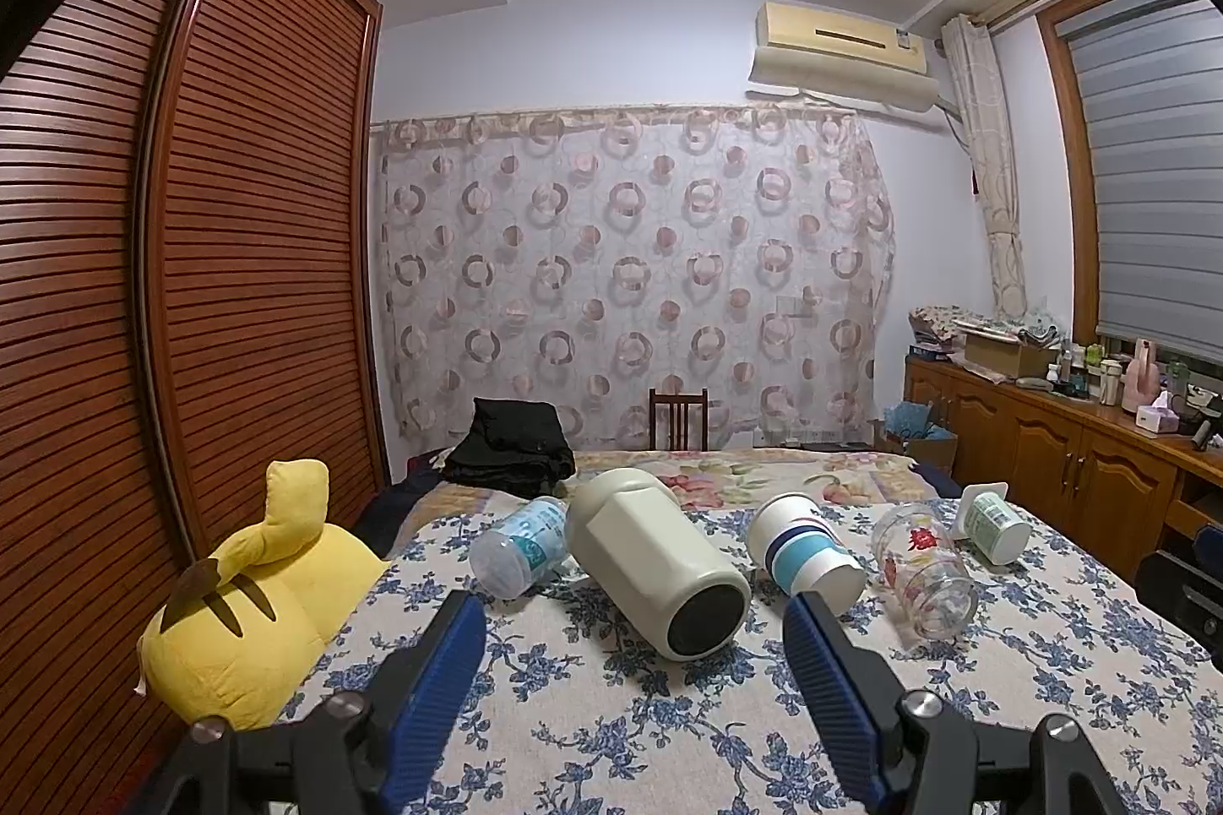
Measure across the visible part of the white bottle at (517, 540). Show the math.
Physical span ≈ 5.1 cm
Edge pixels: (504, 519), (542, 577)
Apparent span = √((542 − 504)² + (577 − 519)²) = 69 px
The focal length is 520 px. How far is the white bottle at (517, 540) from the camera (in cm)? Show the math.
Distance = focal length × physical span / apparent span = 520 × 5.1 / 69 = 38.4 cm
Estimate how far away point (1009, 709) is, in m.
0.225
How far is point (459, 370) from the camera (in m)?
2.106
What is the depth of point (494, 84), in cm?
173.9
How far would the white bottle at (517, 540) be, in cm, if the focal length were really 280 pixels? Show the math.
Distance = focal length × physical span / apparent span = 280 × 5.1 / 69 = 20.7 cm
